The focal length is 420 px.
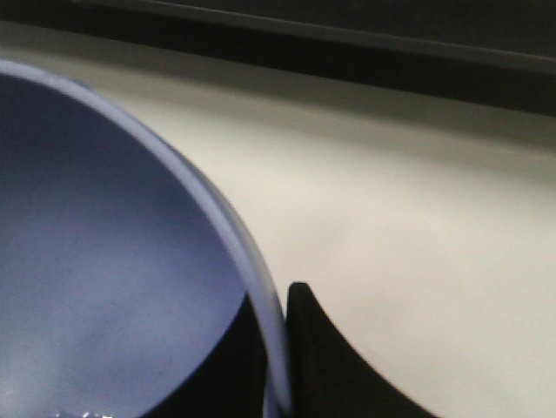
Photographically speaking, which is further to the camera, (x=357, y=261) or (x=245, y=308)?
(x=357, y=261)

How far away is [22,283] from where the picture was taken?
6.70 inches

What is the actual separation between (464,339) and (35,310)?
294 mm

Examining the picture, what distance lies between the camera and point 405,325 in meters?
0.340

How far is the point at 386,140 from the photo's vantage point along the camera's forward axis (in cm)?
30.1

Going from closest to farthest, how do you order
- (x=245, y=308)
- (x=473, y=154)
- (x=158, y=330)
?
(x=245, y=308), (x=158, y=330), (x=473, y=154)

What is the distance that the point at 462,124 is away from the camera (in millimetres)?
287

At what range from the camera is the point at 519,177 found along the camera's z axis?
288 millimetres

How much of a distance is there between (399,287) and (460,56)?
0.177m

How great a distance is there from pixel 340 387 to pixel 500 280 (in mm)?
287

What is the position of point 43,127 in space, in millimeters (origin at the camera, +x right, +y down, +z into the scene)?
(-72, -25, 132)

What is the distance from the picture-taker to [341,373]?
0.073 meters

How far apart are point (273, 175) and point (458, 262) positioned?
0.497ft

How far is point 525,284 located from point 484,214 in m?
0.060

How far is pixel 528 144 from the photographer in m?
0.281

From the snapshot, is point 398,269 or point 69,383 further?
point 398,269

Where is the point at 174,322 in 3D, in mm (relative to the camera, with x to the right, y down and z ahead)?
(-39, 43, 162)

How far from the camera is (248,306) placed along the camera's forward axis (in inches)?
3.89

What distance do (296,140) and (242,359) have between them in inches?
9.92

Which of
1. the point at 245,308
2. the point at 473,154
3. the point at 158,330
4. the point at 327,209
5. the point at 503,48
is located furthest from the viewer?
the point at 327,209

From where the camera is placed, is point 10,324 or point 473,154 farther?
point 473,154

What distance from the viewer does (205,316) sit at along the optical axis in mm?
159

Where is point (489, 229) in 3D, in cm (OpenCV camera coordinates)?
(15.0, 1.4, 30.3)
